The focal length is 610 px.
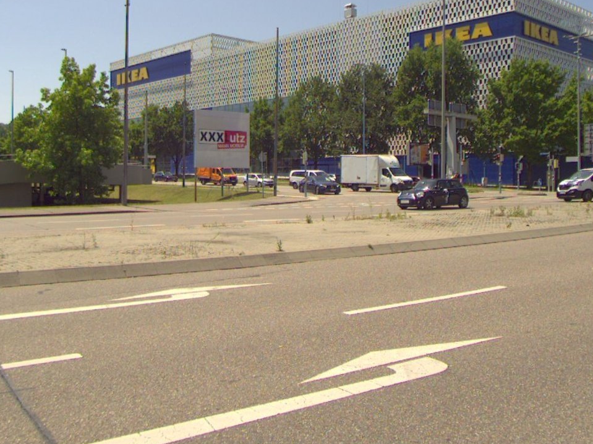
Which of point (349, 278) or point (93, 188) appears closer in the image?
point (349, 278)

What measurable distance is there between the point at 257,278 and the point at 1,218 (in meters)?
17.2

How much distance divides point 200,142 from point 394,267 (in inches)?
1446

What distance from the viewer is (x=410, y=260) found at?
421 inches

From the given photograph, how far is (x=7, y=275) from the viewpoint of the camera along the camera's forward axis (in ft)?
26.2

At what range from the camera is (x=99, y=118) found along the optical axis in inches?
1266

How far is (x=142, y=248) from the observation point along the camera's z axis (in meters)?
10.6

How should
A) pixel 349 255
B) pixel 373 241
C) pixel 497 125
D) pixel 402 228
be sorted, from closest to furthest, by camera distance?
pixel 349 255, pixel 373 241, pixel 402 228, pixel 497 125

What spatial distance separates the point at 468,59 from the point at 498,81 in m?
5.96

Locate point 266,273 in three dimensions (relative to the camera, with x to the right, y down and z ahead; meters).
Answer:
(-0.48, 0.75, 9.36)

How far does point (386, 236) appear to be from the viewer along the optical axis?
12.8 meters

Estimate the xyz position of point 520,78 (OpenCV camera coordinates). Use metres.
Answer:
(26.13, -16.37, 73.87)

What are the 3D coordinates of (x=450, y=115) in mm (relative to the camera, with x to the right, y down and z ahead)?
(11228, -7592, 46037)

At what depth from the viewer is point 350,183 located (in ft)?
183

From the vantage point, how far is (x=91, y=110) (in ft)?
103

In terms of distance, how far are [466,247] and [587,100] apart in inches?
2719

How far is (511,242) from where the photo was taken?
44.2 feet

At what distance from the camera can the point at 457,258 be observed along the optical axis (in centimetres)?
1118

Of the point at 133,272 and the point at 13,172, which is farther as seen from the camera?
the point at 13,172

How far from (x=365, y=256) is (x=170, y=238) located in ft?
13.0

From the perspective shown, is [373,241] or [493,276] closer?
[493,276]

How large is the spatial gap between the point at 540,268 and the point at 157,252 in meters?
6.12

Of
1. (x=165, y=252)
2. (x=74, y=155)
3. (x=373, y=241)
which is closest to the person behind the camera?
(x=165, y=252)
